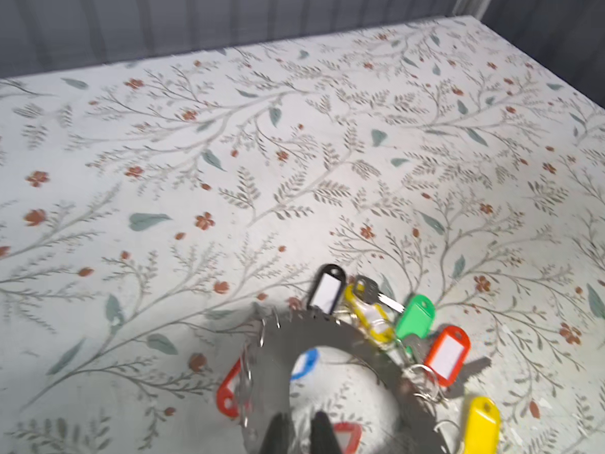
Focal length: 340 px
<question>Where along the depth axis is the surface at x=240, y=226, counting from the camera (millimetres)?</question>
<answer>292 millimetres</answer>
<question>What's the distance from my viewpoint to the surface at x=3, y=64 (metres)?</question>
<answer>0.362 metres</answer>
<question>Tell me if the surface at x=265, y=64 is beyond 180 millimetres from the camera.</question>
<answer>yep</answer>
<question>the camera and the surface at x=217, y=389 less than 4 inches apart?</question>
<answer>nope</answer>
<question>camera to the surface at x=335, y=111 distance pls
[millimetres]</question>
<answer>408 millimetres</answer>
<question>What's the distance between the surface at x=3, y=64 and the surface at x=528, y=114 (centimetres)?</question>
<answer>63.5 centimetres</answer>
